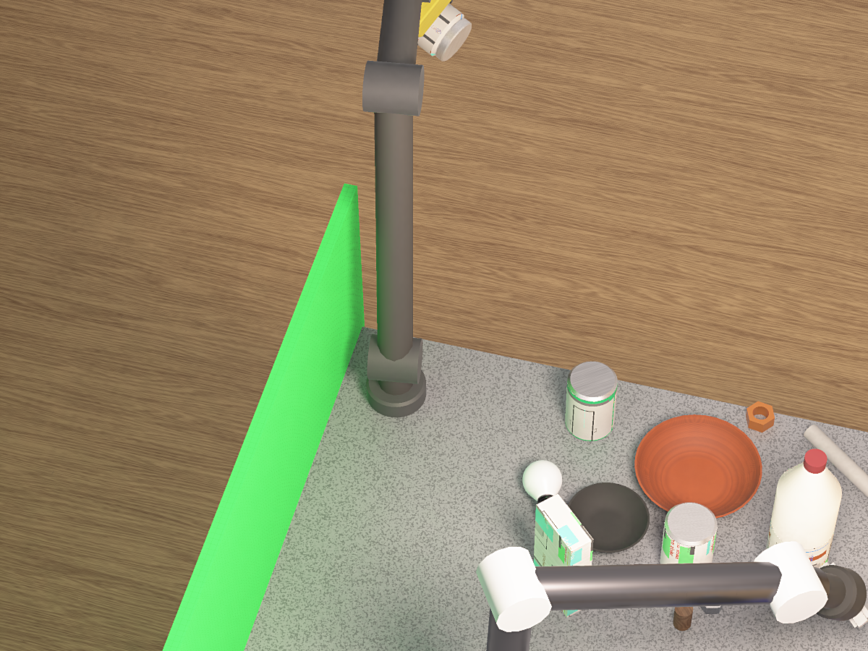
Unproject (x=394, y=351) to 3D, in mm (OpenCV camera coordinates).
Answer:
(-58, 39, 3616)

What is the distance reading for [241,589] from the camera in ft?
11.054

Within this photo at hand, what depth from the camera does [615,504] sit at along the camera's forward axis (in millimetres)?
3601

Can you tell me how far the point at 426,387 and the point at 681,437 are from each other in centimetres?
39.7

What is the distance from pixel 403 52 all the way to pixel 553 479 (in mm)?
682

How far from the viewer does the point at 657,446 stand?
3.647 m

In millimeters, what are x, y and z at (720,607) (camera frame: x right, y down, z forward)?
(406, 399, 3480)

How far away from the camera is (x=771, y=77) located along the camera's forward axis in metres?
5.352

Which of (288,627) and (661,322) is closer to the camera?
(288,627)

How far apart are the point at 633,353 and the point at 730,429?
4.103 ft

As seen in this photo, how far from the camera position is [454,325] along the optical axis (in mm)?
4940

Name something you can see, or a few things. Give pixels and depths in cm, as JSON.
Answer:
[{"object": "bulb", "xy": [542, 480], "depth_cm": 357.3}, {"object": "bowl", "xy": [699, 464], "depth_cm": 364.7}]

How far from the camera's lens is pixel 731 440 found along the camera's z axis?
11.969 feet

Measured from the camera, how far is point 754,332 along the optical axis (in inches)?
193.77

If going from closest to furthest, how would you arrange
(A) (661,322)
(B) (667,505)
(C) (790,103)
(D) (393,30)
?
(D) (393,30) < (B) (667,505) < (A) (661,322) < (C) (790,103)

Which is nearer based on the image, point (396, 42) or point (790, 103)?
point (396, 42)

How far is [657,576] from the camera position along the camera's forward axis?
3102 mm

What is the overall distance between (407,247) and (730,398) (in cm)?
149.9
